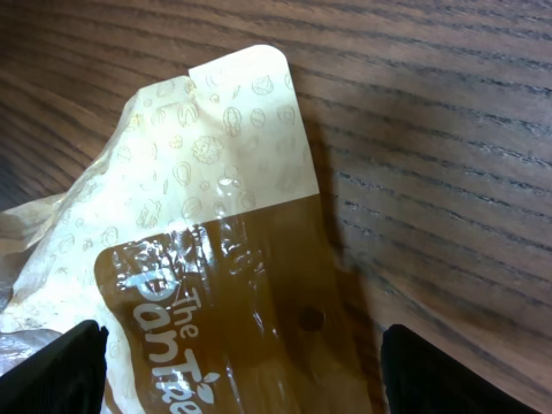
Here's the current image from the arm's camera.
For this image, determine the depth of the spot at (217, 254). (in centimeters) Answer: 9.9 centimetres
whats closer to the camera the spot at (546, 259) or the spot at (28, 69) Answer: the spot at (546, 259)
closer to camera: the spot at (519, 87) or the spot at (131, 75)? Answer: the spot at (519, 87)
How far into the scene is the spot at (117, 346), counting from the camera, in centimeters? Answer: 10.5 centimetres
